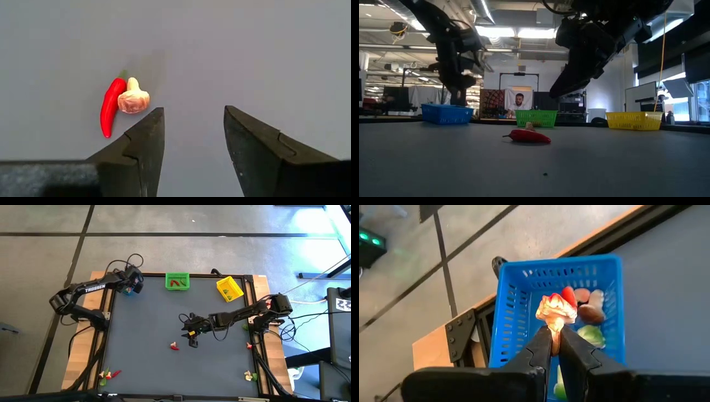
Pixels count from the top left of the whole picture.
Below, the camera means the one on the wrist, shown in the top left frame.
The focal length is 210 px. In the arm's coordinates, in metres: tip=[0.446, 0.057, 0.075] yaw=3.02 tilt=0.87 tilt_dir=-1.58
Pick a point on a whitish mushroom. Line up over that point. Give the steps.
Whitish mushroom: at (134, 100)
Where the gripper would land: (197, 146)
Offset right in the image ~ -0.051 m
Offset up in the image ~ 0.036 m
Image right, in the arm's axes = (cos(yaw), sin(yaw)) = (cos(3.02), sin(3.02)) = (-0.993, 0.121)
Image up, in the arm's axes = (-sin(yaw), cos(yaw)) = (-0.121, -0.993)
Move = offset right * image right + offset up * image up = -0.051 * (-0.993, 0.121) + 0.036 * (-0.121, -0.993) = (0.046, -0.042) m
Goal = tip + move = (0.446, 0.057) + (0.046, -0.042) = (0.492, 0.015) m
Distance to move = sqrt(0.046**2 + (-0.042)**2) = 0.062 m
Lined up before moving (within 0.02 m)? 0.062 >= 0.02, so no
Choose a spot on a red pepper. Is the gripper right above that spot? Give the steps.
Red pepper: at (111, 107)
Where the gripper would land: (197, 146)
Offset right in the image ~ -0.074 m
Offset up in the image ~ 0.033 m
Image right, in the arm's axes = (cos(yaw), sin(yaw)) = (cos(3.02), sin(3.02)) = (-0.993, 0.121)
Image up, in the arm's axes = (-sin(yaw), cos(yaw)) = (-0.121, -0.993)
Move = offset right * image right + offset up * image up = -0.074 * (-0.993, 0.121) + 0.033 * (-0.121, -0.993) = (0.069, -0.042) m
Goal = tip + move = (0.446, 0.057) + (0.069, -0.042) = (0.515, 0.015) m
Distance to move = sqrt(0.069**2 + (-0.042)**2) = 0.081 m
Lined up (within 0.02 m)? 0.081 >= 0.02, so no
